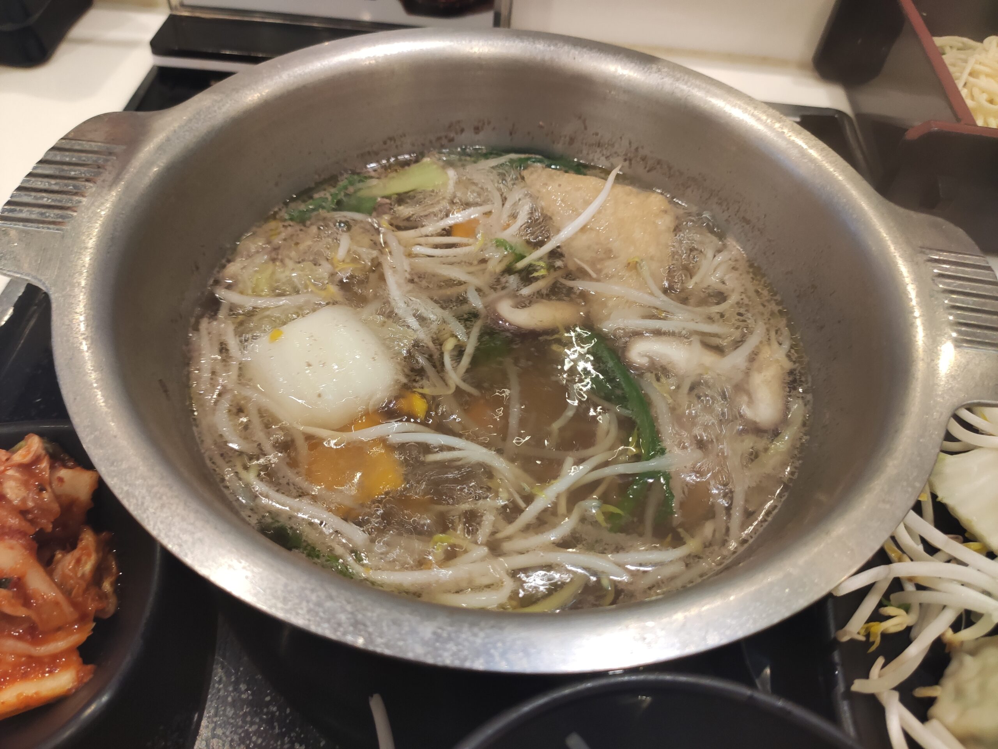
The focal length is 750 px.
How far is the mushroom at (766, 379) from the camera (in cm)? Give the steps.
Edges: (775, 341), (758, 426)
Physical size ≈ 2.6 cm
Apparent size = sqrt((775 - 758)^2 + (426 - 341)^2) = 87 px
Depth = focal length * physical size / apparent size = 750 * 2.6 / 87 = 22.4 cm
